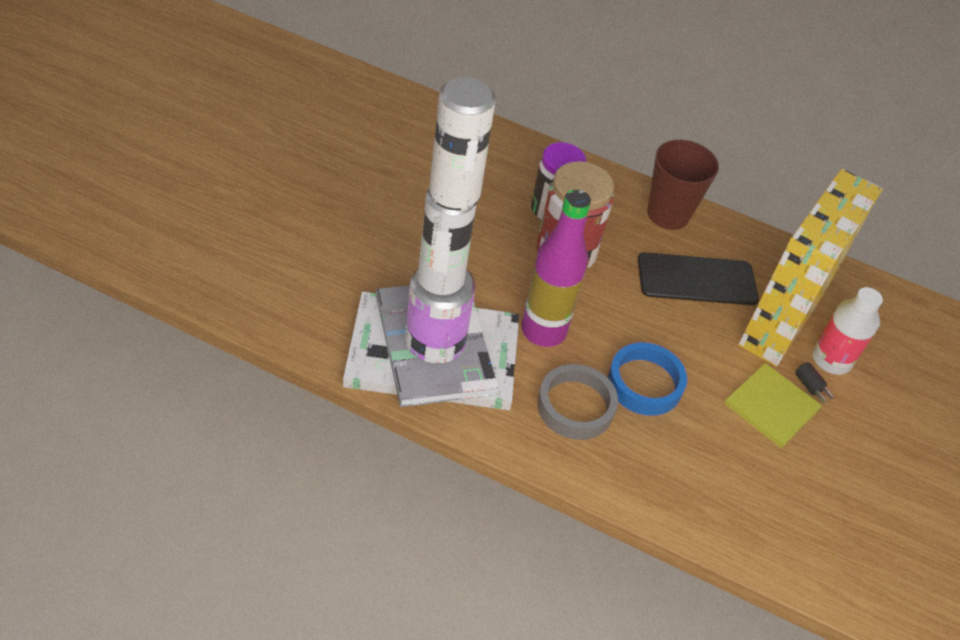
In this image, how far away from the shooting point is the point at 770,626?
6.061 ft

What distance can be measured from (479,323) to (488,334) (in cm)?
2.0

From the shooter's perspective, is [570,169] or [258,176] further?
[258,176]

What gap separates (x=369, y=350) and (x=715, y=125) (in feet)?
5.696

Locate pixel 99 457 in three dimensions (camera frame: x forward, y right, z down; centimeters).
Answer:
(190.7, -69.5, 25.1)

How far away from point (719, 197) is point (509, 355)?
4.678ft

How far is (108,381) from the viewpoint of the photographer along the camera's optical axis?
201.3 centimetres

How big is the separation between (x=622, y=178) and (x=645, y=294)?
0.230 meters

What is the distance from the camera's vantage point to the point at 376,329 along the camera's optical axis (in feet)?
4.219

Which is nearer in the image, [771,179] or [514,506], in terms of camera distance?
[514,506]

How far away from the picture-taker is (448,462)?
1.985m

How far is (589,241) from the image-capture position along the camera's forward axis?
136.0 cm

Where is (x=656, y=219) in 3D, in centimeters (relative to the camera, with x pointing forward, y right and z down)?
(147.9, 25.0, -14.2)

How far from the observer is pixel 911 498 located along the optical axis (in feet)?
4.065

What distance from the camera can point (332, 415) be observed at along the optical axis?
202.3 centimetres

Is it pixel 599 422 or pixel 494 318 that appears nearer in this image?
pixel 599 422

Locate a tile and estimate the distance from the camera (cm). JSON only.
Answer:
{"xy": [773, 405], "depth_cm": 129.4}

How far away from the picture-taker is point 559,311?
1.269 meters
